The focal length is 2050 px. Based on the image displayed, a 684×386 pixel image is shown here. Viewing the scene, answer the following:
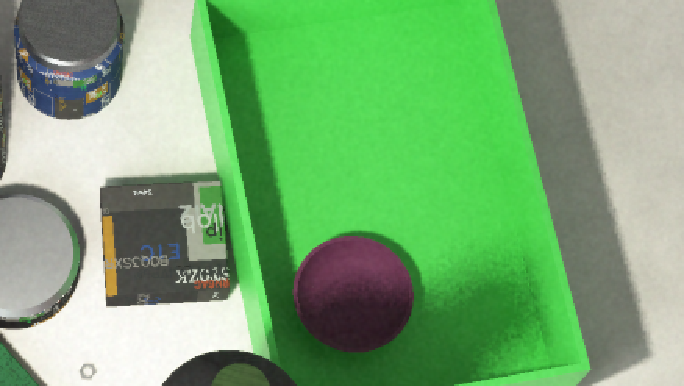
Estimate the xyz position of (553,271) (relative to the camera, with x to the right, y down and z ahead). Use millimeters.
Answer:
(138, 51, 1342)

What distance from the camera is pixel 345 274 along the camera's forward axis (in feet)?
4.553

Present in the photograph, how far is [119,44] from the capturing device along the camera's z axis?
1350 millimetres

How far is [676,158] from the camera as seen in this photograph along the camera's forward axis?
1.454 meters

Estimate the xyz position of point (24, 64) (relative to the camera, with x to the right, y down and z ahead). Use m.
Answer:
(-0.209, -0.084, 1.349)

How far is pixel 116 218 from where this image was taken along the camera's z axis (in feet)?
4.464

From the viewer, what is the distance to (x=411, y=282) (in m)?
1.377

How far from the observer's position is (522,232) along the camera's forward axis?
1402 millimetres

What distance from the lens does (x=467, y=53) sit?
57.45 inches

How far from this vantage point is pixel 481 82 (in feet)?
4.735

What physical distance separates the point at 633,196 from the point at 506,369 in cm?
16.0
